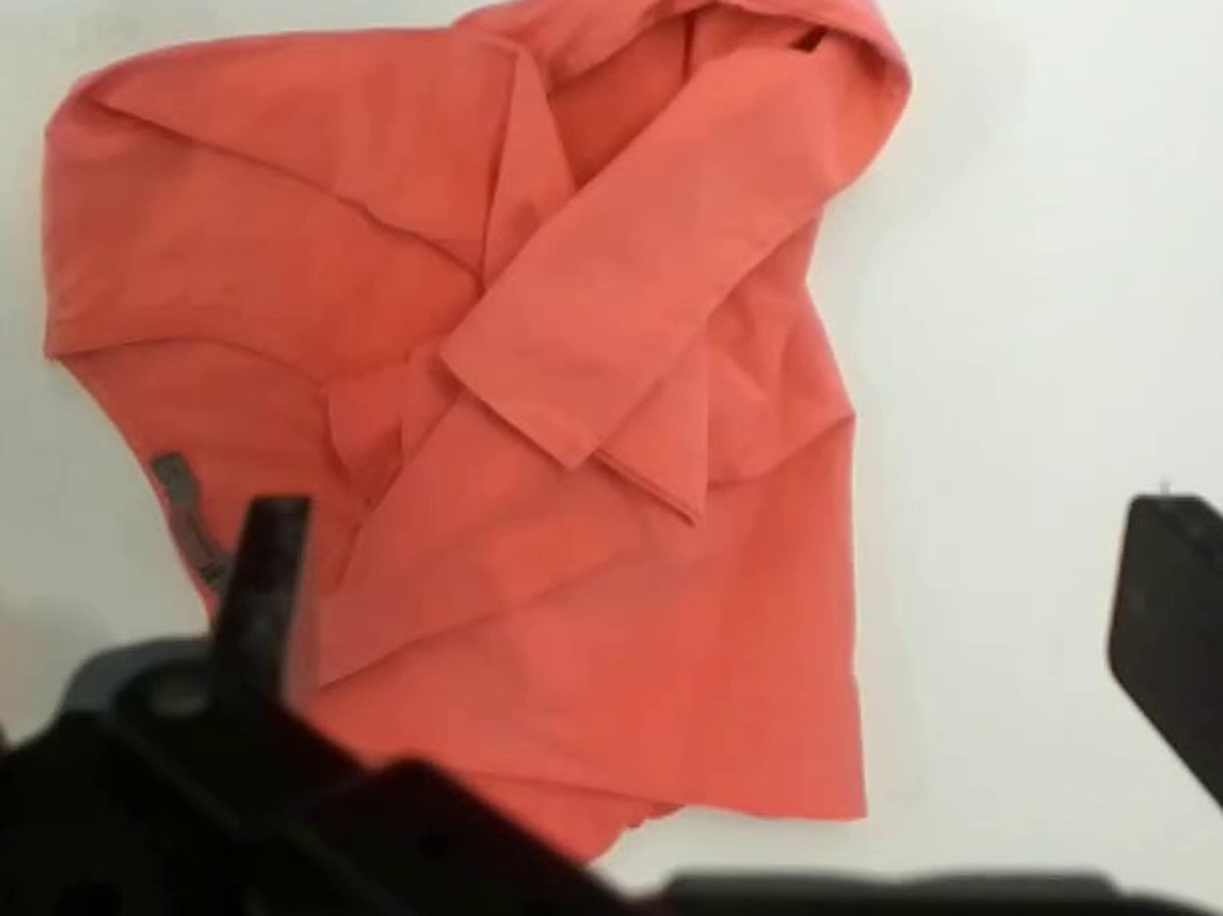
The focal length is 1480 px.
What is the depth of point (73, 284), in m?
0.56
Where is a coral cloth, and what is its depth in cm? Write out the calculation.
Pixel: (429, 243)
Endpoints: (96, 396), (845, 396)
Span in the image = 845 - 96 = 749 px
True span ≈ 29.1 cm
Distance = focal length × true span / span in the image = 1480 × 29.1 / 749 = 57.5 cm
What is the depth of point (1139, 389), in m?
0.58
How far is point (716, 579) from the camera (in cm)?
58.9
